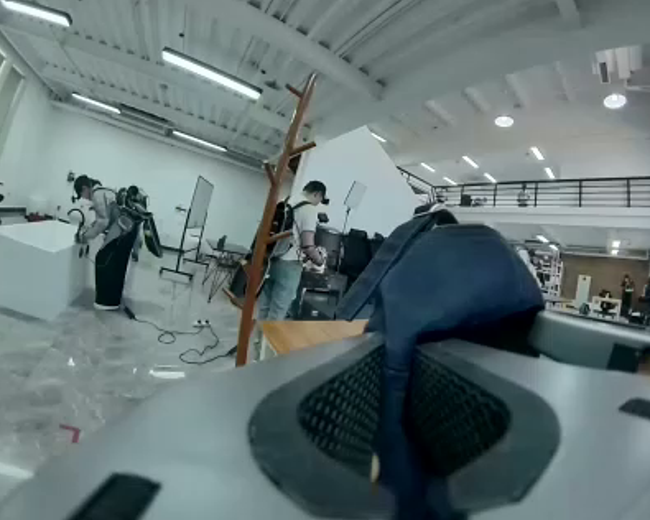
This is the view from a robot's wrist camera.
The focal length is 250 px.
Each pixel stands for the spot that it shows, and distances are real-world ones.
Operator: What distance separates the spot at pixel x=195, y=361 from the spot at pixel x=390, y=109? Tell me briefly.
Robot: 9.8ft
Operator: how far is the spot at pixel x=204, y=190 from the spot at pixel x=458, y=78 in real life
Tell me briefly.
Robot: approx 15.6ft
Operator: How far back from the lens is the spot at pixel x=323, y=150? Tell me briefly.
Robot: 12.8ft from the camera.
